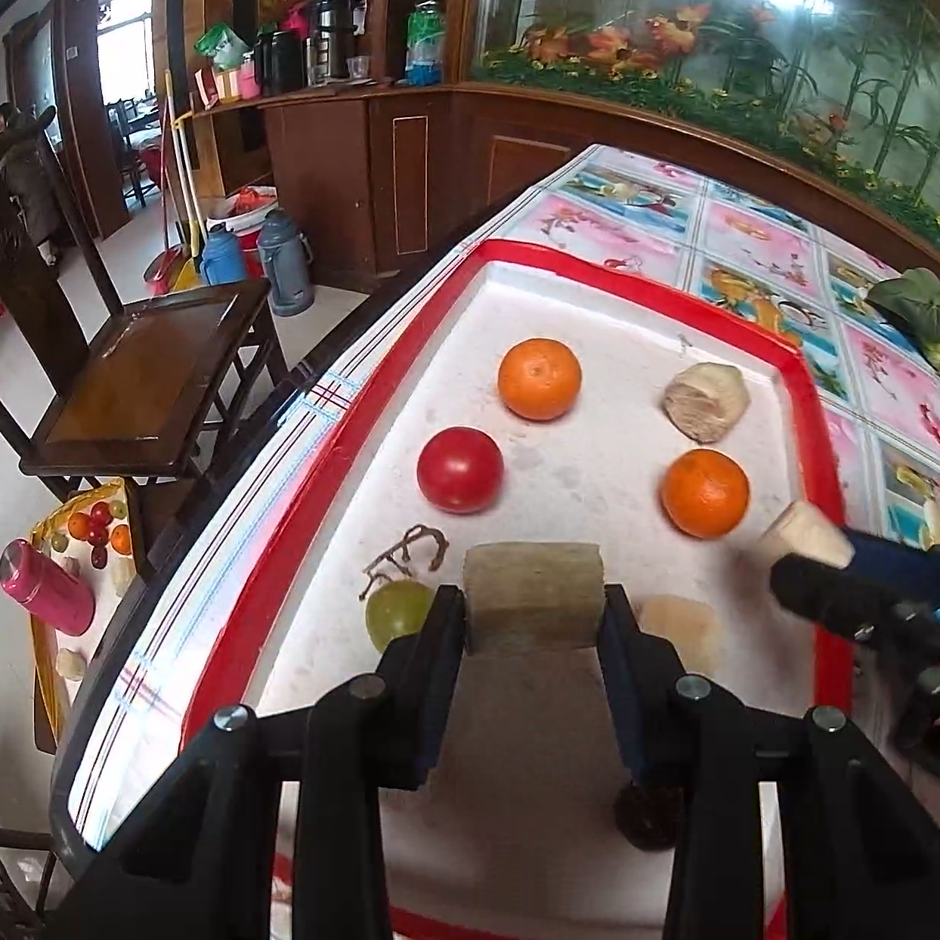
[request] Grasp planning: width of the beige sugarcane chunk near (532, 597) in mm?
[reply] 32mm
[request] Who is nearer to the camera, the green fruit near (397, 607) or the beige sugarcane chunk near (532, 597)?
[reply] The beige sugarcane chunk
